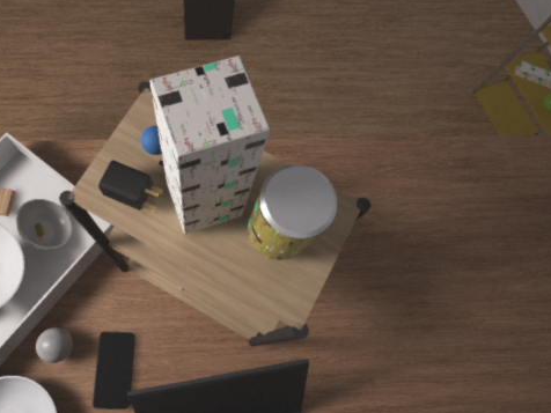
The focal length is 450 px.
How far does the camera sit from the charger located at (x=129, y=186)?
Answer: 19.0 in
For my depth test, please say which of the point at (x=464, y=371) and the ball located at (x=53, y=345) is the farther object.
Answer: The point at (x=464, y=371)
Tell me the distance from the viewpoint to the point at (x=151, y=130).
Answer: 20.1 in
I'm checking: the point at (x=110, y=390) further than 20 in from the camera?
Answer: Yep
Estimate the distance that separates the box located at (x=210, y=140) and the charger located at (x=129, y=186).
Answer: 7.8 in
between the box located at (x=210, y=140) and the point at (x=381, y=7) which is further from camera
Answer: The point at (x=381, y=7)
